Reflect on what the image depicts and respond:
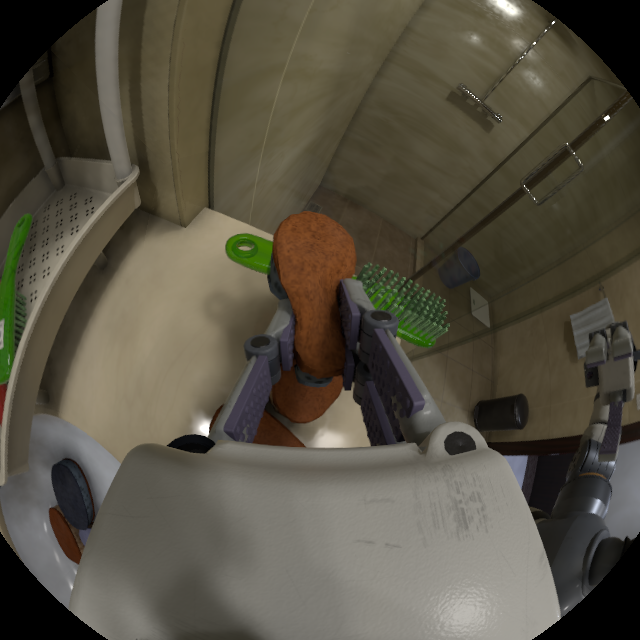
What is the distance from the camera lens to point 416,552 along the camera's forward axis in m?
0.018

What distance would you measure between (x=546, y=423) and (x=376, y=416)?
1.817 metres

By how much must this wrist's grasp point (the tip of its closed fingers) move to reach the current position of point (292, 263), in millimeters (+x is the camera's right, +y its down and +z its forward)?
(-15, -35, -2)

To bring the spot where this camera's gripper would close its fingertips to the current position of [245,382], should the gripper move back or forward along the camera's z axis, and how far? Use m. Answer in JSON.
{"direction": "back", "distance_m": 0.056}

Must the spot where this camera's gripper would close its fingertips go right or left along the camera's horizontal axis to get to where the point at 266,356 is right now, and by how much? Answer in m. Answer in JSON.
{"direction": "left", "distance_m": 0.021}

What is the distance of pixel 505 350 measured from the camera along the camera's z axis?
4.987 ft

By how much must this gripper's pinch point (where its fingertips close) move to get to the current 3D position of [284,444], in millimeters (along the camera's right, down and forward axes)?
(-28, 97, 35)

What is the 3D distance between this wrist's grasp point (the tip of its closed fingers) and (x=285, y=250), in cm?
4.9

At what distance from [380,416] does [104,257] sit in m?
0.312

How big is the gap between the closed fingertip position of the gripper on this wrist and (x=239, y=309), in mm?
133

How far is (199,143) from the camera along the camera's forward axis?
16.6cm

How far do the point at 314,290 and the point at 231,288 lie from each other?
149mm

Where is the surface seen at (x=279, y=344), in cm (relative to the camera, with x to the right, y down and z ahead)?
(-1.9, 1.2, 10.9)

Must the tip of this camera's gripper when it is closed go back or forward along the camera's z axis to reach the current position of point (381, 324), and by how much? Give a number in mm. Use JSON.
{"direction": "back", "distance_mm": 46}

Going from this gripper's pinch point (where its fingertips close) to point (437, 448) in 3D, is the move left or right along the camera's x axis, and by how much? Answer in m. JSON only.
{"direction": "right", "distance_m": 0.024}

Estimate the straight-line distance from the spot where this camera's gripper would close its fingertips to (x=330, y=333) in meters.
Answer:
0.016

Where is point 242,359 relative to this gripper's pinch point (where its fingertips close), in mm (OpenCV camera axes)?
(-76, 36, 86)

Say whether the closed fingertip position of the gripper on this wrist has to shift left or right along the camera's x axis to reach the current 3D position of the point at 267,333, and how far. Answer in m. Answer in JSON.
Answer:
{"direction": "left", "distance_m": 0.024}

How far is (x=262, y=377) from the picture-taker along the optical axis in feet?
0.267

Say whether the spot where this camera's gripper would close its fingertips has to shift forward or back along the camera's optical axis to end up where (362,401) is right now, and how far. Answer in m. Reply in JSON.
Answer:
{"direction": "back", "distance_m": 0.031}
